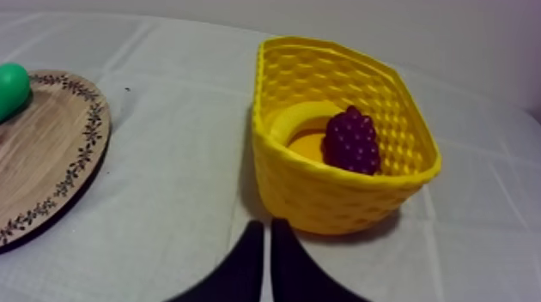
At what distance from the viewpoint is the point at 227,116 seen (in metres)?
0.422

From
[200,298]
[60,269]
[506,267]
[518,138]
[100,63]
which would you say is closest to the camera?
[200,298]

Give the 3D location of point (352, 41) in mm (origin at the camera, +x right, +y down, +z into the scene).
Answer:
(162, -219, 628)

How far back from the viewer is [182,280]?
0.855 feet

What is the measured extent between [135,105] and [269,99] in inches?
6.84

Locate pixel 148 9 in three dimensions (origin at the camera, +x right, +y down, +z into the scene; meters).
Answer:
(-0.244, -0.283, 0.593)

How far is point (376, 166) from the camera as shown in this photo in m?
0.357

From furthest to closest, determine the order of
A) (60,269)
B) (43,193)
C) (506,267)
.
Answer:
(506,267) → (43,193) → (60,269)

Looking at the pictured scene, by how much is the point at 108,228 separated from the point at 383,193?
0.244 metres

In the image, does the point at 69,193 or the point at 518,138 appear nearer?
the point at 69,193

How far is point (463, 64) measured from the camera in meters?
0.636

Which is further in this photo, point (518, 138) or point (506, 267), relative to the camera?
point (518, 138)

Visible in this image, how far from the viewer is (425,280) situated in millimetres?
299

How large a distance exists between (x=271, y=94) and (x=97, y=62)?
28.9 centimetres

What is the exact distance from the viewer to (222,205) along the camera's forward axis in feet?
1.065

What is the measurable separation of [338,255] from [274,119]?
171 millimetres

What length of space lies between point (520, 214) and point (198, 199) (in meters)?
0.462

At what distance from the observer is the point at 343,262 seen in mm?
301

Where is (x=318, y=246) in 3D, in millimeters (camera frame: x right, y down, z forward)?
(45, 92, 310)

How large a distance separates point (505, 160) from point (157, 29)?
0.675 metres

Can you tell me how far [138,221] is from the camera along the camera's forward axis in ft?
0.958

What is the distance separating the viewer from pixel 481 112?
0.595 m

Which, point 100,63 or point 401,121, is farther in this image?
point 100,63
